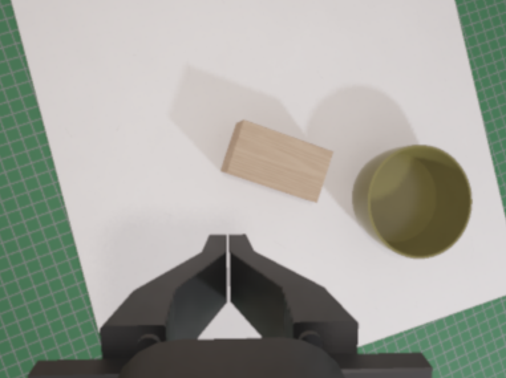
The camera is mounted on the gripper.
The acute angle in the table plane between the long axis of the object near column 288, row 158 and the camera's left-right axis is 19°.
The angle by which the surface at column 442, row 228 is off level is 82°.
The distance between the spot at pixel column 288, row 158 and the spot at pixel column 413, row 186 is 6 inches.
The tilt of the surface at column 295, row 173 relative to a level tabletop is 0°.
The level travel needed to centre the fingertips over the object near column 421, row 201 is 8 inches.
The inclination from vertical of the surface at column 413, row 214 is 90°.
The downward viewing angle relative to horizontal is 77°.
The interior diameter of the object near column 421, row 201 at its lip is 4 inches.
